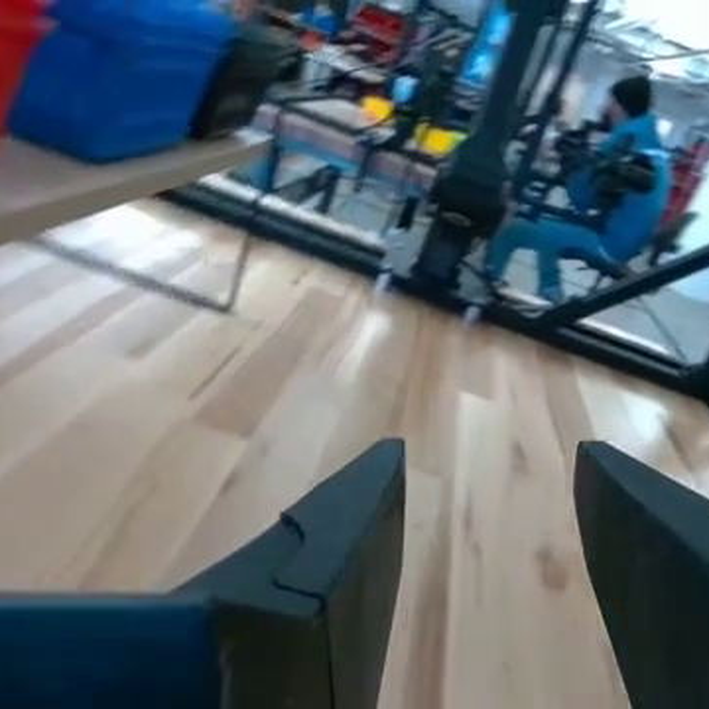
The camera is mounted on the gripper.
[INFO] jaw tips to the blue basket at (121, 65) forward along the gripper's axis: 18.6 cm.
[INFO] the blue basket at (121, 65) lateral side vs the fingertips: Left.
